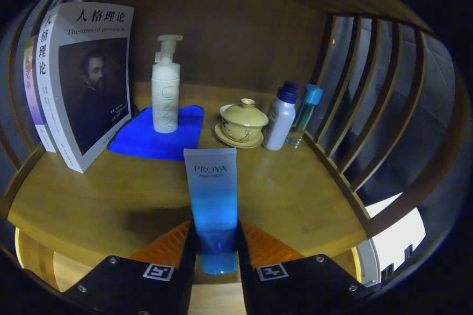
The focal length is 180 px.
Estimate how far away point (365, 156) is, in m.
0.202
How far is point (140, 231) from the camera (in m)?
0.152
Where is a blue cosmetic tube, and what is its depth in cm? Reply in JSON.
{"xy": [211, 200], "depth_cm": 10.8}
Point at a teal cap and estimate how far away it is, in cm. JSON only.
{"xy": [313, 94], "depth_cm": 25.7}
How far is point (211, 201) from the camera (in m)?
0.108
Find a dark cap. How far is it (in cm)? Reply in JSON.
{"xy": [288, 94], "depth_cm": 23.9}
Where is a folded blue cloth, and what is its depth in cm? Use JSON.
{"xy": [158, 138], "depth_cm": 25.6}
